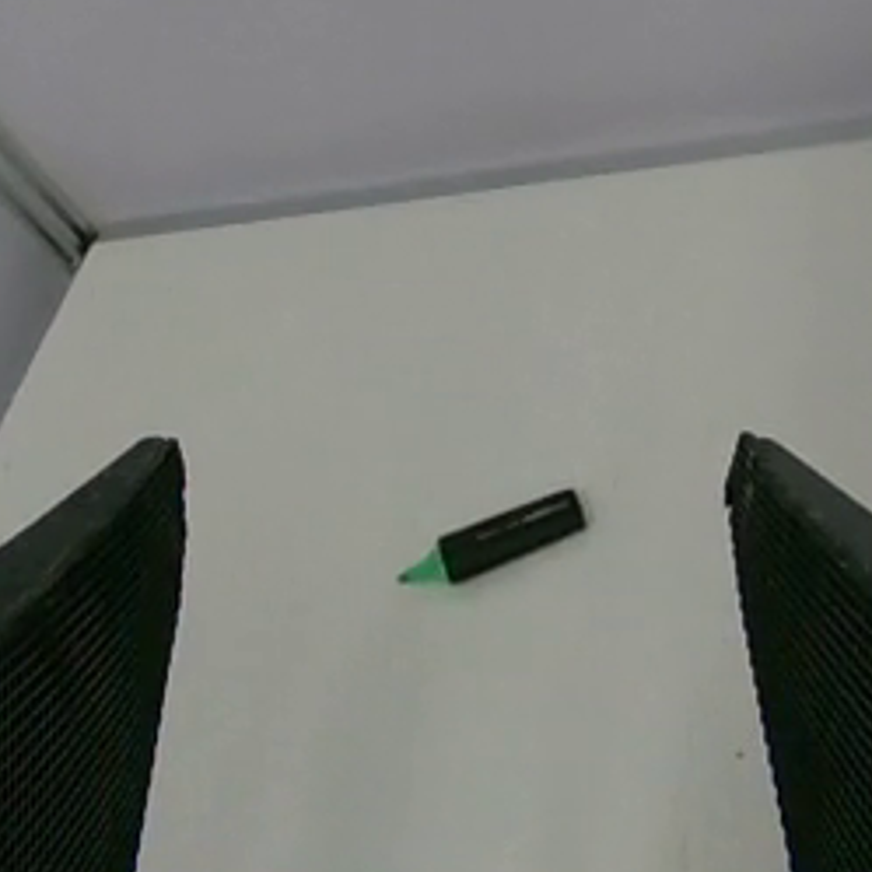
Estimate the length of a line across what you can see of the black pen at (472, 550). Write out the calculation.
True size ≈ 10.1 cm
Endpoints: (400, 580), (582, 507)
Size in the image = √((582 − 400)² + (580 − 507)²) = 196 px
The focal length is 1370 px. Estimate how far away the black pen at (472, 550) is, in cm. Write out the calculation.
Distance from the camera = focal length × true size / size in the image = 1370 × 10.1 / 196 = 70.6 cm
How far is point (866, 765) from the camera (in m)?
0.100
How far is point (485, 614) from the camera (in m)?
0.669
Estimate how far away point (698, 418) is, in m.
0.691
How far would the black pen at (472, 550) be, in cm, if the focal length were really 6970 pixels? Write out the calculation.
Distance from the camera = focal length × true size / size in the image = 6970 × 10.1 / 196 = 359.2 cm
